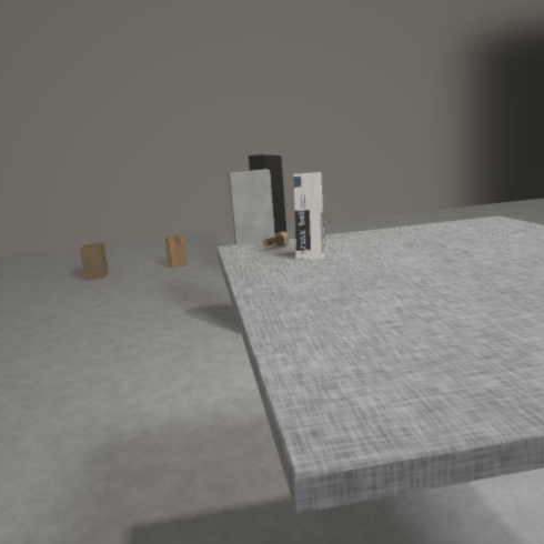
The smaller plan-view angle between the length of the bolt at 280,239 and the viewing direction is 50 degrees.
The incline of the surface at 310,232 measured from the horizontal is 66 degrees.
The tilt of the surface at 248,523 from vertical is 90 degrees.
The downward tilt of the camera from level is 15 degrees.
